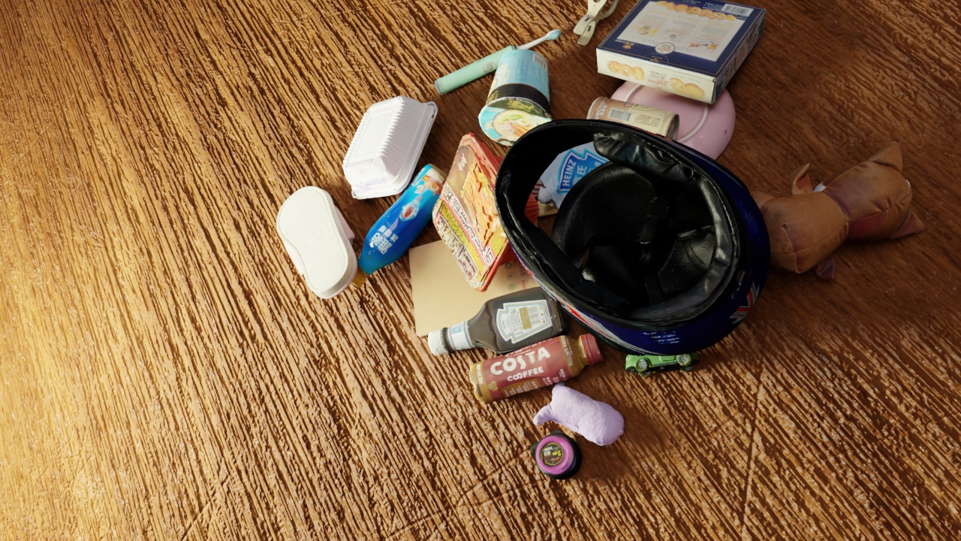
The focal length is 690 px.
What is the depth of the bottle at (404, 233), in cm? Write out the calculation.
Edge pixels: (445, 175), (352, 282)
True size ≈ 21.8 cm
Apparent size = √((445 − 352)² + (282 − 175)²) = 142 px
Distance = focal length × true size / apparent size = 690 × 21.8 / 142 = 105.9 cm
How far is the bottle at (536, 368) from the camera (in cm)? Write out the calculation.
Edge pixels: (472, 387), (598, 346)
True size ≈ 17.5 cm
Apparent size = √((598 − 472)² + (387 − 346)²) = 133 px
Distance = focal length × true size / apparent size = 690 × 17.5 / 133 = 90.8 cm
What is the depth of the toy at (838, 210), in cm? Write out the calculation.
Edge pixels: (768, 235), (912, 192)
True size ≈ 18.3 cm
Apparent size = √((912 − 768)² + (235 − 192)²) = 150 px
Distance = focal length × true size / apparent size = 690 × 18.3 / 150 = 84.2 cm
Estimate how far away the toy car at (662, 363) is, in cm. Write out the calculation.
Edge pixels: (625, 364), (698, 362)
True size ≈ 9.3 cm
Apparent size = √((698 − 625)² + (364 − 362)²) = 73 px
Distance = focal length × true size / apparent size = 690 × 9.3 / 73 = 87.9 cm
